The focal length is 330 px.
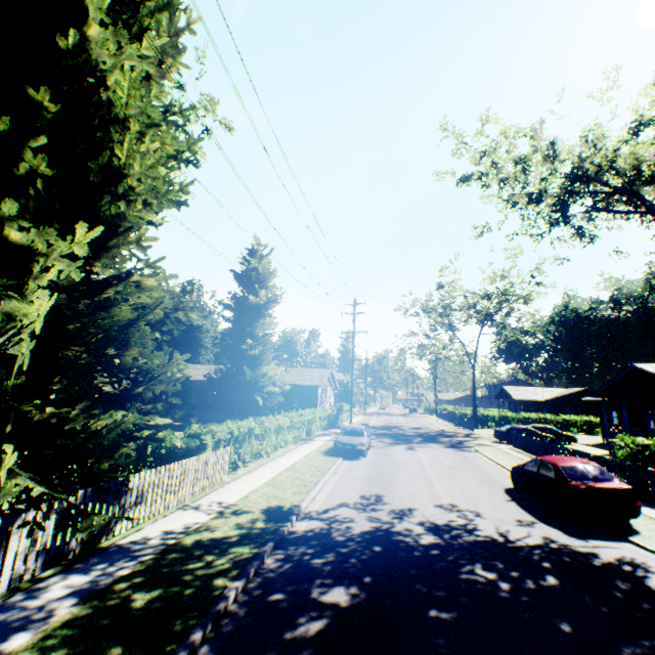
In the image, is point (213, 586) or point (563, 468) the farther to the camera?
point (563, 468)

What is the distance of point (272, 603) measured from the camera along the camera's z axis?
5473mm

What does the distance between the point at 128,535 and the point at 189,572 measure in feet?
7.92

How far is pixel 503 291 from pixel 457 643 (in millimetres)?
44769

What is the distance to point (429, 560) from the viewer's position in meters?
7.18

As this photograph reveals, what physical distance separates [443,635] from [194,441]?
8.72m

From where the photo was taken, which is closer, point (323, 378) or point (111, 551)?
point (111, 551)

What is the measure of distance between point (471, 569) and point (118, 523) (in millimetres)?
7884

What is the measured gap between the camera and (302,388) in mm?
36719

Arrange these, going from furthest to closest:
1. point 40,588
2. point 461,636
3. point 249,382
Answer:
point 249,382
point 40,588
point 461,636

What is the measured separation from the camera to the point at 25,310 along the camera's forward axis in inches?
175

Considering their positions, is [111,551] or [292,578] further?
[111,551]

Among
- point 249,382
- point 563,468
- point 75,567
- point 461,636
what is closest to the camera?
point 461,636

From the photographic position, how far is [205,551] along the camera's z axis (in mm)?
6891

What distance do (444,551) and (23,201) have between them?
35.4ft

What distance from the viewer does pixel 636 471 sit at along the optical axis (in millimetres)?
13266

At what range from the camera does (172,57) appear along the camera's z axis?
773cm

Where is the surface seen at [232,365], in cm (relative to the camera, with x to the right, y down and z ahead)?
(-972, 394, 3362)

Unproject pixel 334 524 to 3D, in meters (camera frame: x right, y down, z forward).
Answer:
(0.18, 5.39, 8.95)

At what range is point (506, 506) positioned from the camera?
11.3 meters

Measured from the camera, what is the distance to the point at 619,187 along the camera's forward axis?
52.4ft

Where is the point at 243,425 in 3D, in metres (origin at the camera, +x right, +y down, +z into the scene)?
(-3.79, 4.39, 14.70)

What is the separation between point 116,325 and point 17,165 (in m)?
2.87
